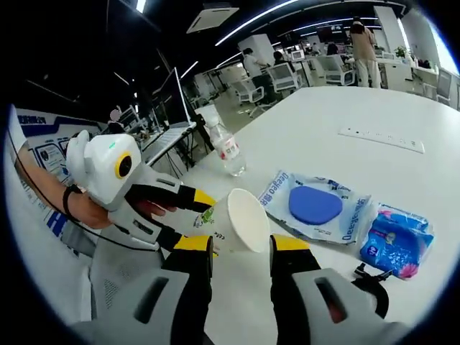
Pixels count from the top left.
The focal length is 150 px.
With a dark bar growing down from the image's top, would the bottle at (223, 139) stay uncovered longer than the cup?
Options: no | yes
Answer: no
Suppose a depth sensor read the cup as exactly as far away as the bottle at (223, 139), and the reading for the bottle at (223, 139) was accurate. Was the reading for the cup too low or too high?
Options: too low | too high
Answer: too high
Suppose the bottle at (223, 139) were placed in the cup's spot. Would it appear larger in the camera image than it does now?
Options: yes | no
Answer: yes
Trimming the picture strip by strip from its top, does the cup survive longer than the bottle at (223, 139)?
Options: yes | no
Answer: yes
